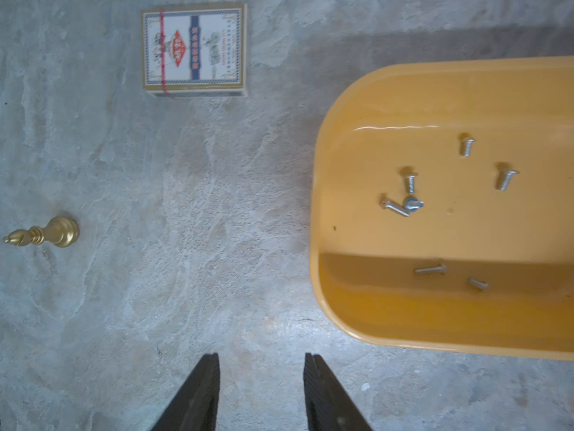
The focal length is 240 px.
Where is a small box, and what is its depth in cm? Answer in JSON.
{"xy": [194, 38], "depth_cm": 19.3}
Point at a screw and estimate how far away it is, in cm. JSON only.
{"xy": [441, 268], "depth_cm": 20.6}
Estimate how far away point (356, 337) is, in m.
0.157
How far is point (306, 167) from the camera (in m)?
0.212
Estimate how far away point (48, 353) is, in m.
0.263
